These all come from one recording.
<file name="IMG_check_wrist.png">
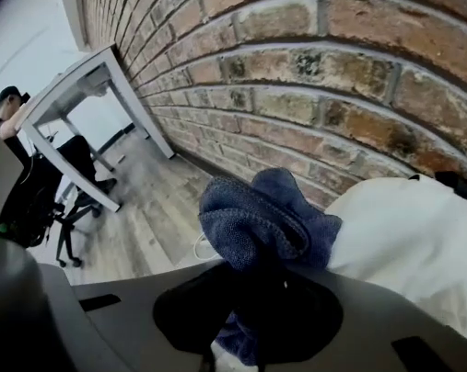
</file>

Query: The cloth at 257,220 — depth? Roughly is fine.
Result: 0.10m.
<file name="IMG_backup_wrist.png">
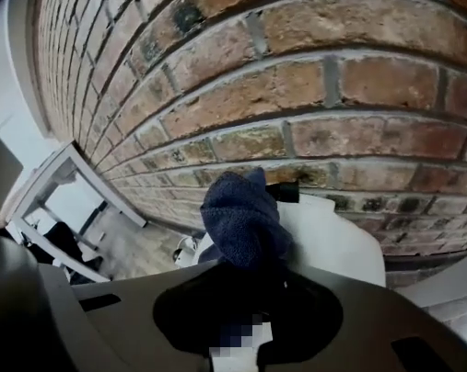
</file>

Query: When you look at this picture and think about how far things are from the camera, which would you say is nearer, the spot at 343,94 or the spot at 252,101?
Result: The spot at 343,94.
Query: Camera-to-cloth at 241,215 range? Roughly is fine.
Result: 0.10m.
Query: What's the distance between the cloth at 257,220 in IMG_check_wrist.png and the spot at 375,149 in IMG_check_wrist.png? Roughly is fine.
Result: 0.18m.
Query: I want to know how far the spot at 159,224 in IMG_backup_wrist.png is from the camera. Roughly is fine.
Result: 0.85m.
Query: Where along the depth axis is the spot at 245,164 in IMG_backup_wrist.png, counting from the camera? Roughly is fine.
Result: 0.21m.
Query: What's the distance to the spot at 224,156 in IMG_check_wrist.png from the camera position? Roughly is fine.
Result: 0.46m.
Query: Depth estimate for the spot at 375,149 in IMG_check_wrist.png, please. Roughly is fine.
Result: 0.12m.
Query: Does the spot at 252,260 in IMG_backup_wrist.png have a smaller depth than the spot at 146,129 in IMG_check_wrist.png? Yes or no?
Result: Yes.
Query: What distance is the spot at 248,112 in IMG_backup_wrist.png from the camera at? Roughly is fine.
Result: 0.15m.
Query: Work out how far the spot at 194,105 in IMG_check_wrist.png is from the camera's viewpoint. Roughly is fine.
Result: 0.36m.
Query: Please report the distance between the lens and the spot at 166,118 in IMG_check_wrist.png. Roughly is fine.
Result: 0.62m.
